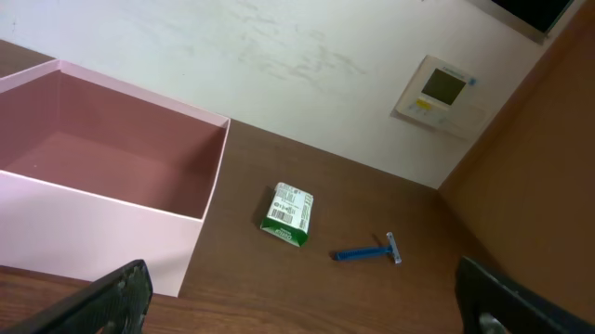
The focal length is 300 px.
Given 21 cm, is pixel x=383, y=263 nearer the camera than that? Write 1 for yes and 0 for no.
0
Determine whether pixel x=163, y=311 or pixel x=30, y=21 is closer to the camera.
pixel x=163, y=311
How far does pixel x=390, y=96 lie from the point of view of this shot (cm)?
about 62.0 cm
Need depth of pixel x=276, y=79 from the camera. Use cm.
about 57.8 cm
